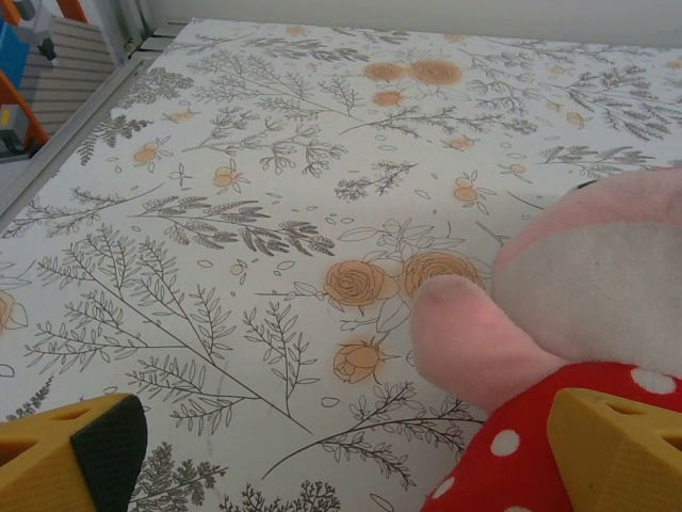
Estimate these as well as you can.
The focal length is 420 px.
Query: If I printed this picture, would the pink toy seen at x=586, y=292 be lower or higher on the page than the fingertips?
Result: Higher.
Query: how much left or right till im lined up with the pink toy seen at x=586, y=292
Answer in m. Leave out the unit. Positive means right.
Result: +0.067
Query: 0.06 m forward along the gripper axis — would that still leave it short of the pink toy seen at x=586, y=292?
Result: No.
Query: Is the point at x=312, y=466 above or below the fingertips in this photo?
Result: Below.
